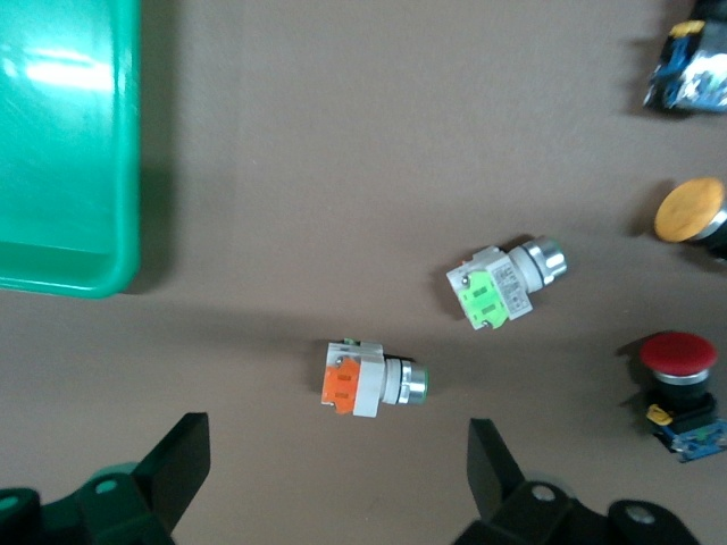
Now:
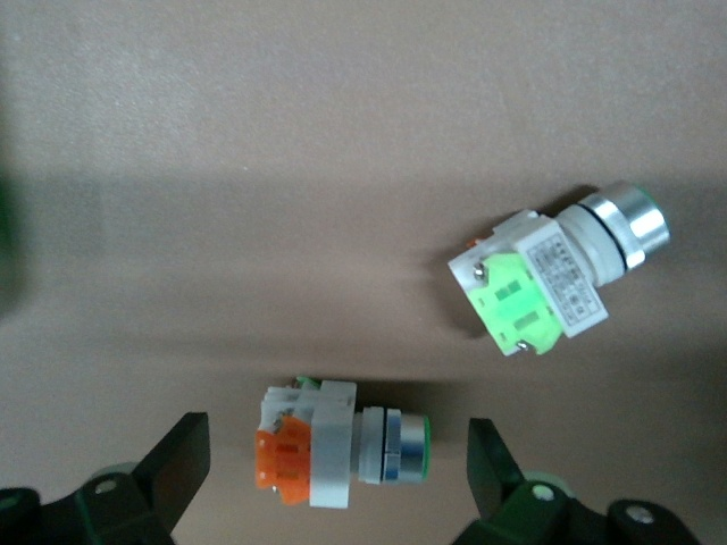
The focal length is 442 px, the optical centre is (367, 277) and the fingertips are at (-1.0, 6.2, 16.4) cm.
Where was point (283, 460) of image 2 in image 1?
[340, 385]
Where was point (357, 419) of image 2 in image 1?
[384, 365]
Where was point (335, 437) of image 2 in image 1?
[374, 372]
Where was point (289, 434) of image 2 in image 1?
[346, 369]
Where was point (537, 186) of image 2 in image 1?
[499, 233]
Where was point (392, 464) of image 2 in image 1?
[404, 393]
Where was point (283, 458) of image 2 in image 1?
[341, 384]
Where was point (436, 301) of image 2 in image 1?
[435, 295]
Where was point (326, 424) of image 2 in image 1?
[370, 364]
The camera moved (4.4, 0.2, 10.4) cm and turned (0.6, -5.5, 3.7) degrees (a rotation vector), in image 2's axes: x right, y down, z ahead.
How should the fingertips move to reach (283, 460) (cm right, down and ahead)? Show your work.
Same point in image 1: (340, 385)
Lens distortion: small
Without the rotation = (340, 385) rotated by (-0.6, 5.5, -3.7) degrees = (390, 390)
Parallax in x = 390 - 283 = 107 px
Pixels from centre = 390 - 367 = 23 px
Depth = (focal length × move right - pixels from centre × move ahead) / parallax = (442 × 4.4 - 23 × 10.4) / 107 = (1944.8 - 239.2) / 107 = 1705.6 / 107 = 15.9 cm
Right of the camera = (x - centre x) × depth / focal length = (283 - 367) × 15.9 / 442 = -3.0 cm
Down from the camera = (y - centre y) × depth / focal length = (460 - 277) × 15.9 / 442 = 6.6 cm
Offset = (right, down, depth) - fingertips = (-3.0, 6.6, 15.9) - (-1.0, 6.2, 16.4) = (-2.0, 0.4, -0.5) cm
Is that point where the fingertips would close? maybe
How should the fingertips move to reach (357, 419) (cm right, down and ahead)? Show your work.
Same point in image 1: (384, 365)
Lens distortion: small
Without the rotation = (384, 365) rotated by (-0.6, 5.5, -3.7) degrees = (433, 368)
Parallax in x = 433 - 357 = 76 px
Pixels from centre = 433 - 367 = 66 px
Depth = (focal length × move right - pixels from centre × move ahead) / parallax = (442 × 4.4 - 66 × 10.4) / 76 = (1944.8 - 686.4) / 76 = 1258.4 / 76 = 16.6 cm
Right of the camera = (x - centre x) × depth / focal length = (357 - 367) × 16.6 / 442 = -0.4 cm
Down from the camera = (y - centre y) × depth / focal length = (419 - 277) × 16.6 / 442 = 5.3 cm
Offset = (right, down, depth) - fingertips = (-0.4, 5.3, 16.6) - (-1.0, 6.2, 16.4) = (0.6, -0.9, 0.2) cm
Is that point where the fingertips would close? yes
